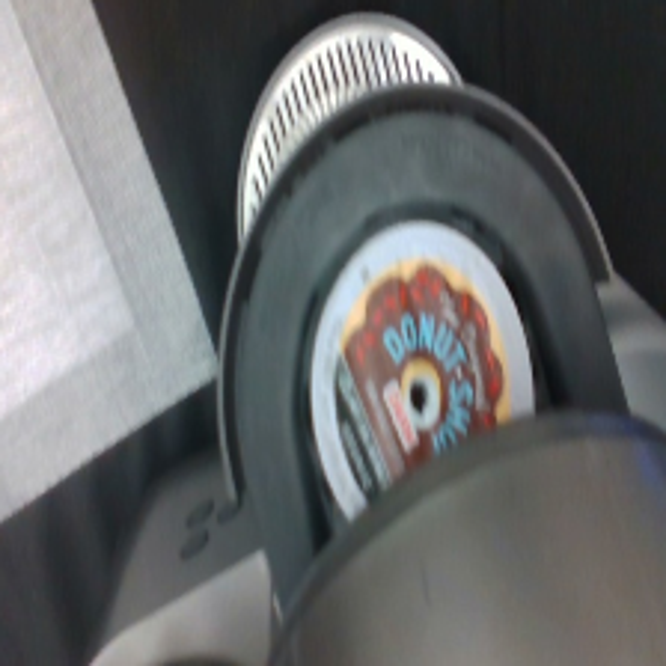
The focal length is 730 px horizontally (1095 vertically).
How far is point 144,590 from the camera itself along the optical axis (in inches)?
14.77

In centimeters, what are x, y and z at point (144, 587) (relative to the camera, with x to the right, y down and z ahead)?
(-10.3, 8.7, 37.8)

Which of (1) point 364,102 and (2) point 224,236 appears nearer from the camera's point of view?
(1) point 364,102

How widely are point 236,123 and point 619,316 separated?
0.235m

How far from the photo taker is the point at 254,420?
0.196 metres

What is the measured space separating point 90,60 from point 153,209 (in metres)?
0.066

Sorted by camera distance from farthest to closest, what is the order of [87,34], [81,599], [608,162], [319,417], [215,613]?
[81,599]
[608,162]
[87,34]
[215,613]
[319,417]

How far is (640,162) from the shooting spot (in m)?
0.457

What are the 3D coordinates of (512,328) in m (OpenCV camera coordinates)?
(0.039, -0.001, 0.170)

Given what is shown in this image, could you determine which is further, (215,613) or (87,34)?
(87,34)

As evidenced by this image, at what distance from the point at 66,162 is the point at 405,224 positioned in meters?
0.311

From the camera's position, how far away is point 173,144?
438 mm

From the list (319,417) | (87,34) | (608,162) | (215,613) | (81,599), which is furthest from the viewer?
(81,599)

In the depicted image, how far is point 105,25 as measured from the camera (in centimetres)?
42.2

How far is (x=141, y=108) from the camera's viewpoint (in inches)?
17.03

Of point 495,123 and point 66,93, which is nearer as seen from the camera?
point 495,123

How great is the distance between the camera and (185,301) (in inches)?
18.06

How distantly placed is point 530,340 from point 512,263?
0.014 m

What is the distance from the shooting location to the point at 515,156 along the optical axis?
188 millimetres

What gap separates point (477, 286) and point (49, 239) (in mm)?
349

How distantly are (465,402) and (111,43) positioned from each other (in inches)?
12.79

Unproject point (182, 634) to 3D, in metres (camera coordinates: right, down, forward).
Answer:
(-0.078, 0.097, 0.356)

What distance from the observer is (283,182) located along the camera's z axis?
193 mm
